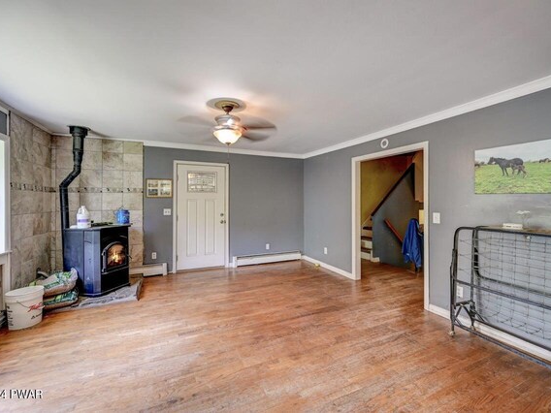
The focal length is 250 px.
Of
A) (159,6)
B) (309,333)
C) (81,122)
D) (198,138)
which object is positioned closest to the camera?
(159,6)

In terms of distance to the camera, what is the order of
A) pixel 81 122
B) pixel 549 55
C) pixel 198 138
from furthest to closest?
pixel 198 138
pixel 81 122
pixel 549 55

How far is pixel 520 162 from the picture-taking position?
224 centimetres

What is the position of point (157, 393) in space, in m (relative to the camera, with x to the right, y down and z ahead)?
(-0.81, 1.29, 1.78)

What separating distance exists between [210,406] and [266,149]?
424 cm

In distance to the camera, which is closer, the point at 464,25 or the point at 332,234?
the point at 464,25

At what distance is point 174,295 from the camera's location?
142 inches

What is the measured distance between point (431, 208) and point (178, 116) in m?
3.26

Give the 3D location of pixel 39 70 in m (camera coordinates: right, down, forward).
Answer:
(-1.87, -1.08, 2.06)

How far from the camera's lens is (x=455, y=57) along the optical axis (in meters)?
1.77

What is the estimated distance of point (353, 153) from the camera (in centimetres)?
425

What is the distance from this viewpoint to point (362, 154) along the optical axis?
4.05m

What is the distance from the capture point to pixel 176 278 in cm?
436

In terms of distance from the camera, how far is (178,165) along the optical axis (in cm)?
474

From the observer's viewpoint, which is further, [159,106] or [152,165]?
[152,165]

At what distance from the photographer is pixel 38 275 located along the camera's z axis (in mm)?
3492

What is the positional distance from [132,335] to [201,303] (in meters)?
0.89

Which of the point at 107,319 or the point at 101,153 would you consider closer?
the point at 107,319

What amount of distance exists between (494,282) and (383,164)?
334cm

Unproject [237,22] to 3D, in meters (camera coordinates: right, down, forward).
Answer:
(-0.22, -1.05, 1.46)

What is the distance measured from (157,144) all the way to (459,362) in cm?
499

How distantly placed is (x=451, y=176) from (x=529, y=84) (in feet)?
3.28

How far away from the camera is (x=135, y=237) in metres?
4.43
